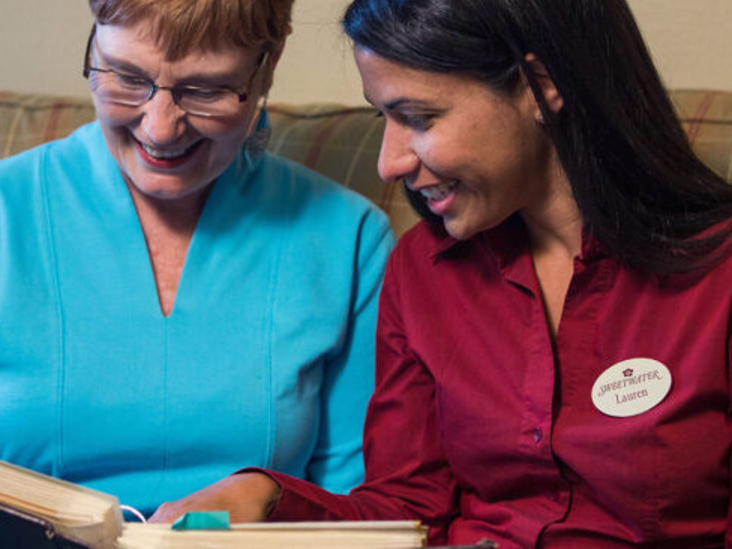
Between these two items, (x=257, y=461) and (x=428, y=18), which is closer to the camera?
(x=428, y=18)

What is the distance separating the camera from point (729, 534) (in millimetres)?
1292

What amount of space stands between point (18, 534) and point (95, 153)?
0.70m

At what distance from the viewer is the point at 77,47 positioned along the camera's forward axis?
235 cm

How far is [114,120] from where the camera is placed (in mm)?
1519

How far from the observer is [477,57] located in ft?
4.29

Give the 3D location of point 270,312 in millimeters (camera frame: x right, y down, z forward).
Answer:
(-113, 46, 1631)

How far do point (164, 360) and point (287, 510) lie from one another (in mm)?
251

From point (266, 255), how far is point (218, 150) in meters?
0.16

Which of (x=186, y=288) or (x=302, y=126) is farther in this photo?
(x=302, y=126)

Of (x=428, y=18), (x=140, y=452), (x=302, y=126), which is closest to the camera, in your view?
(x=428, y=18)

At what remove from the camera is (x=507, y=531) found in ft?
4.61

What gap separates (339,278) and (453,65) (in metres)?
0.42

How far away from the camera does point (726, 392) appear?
1.29 meters

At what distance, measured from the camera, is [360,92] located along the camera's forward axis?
2.21m

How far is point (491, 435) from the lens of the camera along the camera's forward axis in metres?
1.39

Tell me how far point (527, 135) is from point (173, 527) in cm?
53

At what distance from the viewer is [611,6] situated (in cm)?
133

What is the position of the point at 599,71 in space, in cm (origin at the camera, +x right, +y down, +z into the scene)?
(22, -19, 131)

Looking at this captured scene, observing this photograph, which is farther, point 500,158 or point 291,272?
point 291,272

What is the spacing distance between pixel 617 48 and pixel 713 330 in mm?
286

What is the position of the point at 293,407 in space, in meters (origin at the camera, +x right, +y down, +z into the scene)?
(-0.09, 0.16, 1.61)

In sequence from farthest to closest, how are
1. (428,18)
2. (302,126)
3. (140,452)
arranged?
(302,126) → (140,452) → (428,18)
